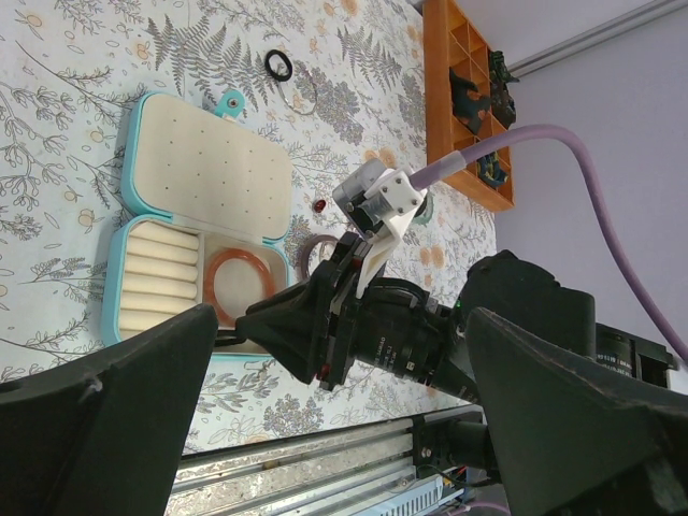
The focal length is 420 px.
Of point [598, 433] and point [638, 75], the camera is closer to point [598, 433].
In this image, the depth of point [503, 370] is roughly 12 cm.
In camera coordinates, point [108, 253] has a depth of 32 cm.
In this image, the depth of point [438, 206] is roughly 72 cm.
